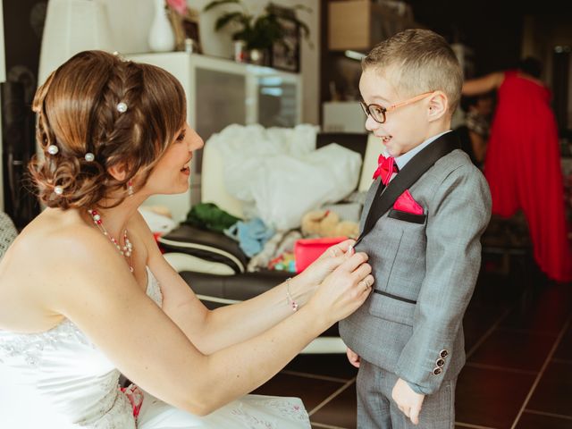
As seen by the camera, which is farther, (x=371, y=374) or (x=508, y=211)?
(x=508, y=211)

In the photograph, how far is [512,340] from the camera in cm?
338

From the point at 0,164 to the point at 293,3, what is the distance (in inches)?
129

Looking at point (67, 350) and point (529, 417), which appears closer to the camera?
point (67, 350)

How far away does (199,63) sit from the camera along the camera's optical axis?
12.4 feet

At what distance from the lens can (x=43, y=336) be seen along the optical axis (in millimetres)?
1209

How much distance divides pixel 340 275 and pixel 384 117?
33 cm

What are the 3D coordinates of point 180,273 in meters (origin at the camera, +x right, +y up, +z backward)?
(-0.43, -0.24, -2.75)

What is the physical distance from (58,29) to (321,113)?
139 inches

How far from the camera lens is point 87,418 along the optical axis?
4.12 feet

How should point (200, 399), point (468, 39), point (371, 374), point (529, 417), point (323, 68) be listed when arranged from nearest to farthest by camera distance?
point (200, 399), point (371, 374), point (529, 417), point (323, 68), point (468, 39)

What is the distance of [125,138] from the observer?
1144 mm

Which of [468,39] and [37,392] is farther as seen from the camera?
[468,39]

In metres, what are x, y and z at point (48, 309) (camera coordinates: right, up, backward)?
(-0.41, -0.16, -1.16)

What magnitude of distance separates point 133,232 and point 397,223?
58 centimetres

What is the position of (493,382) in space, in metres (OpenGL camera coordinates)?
(0.86, -0.69, -2.79)

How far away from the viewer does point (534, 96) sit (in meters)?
4.59

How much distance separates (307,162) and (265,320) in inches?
74.6

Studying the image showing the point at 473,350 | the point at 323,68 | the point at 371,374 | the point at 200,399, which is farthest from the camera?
the point at 323,68

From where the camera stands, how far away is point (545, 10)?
31.0ft

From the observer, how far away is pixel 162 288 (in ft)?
5.07

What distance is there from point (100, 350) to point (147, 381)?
12cm

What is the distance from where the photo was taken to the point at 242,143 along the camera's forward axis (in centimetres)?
353
